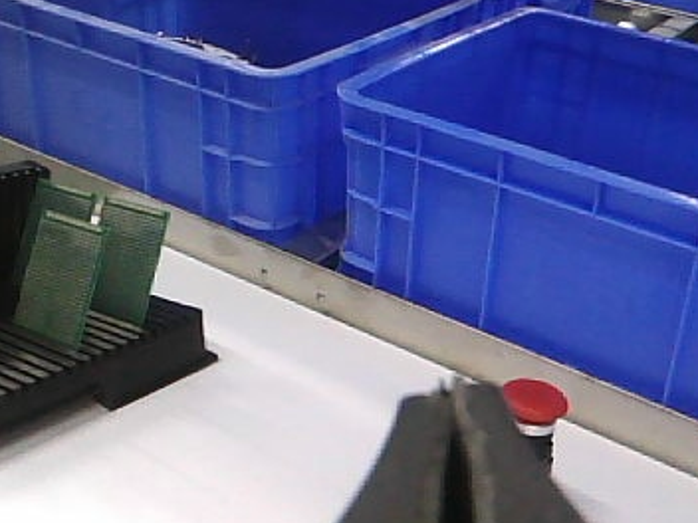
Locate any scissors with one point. No scissors in this image.
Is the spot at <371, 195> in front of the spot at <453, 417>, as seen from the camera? No.
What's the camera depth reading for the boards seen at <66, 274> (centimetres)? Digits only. 62.3
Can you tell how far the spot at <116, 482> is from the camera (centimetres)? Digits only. 56.1
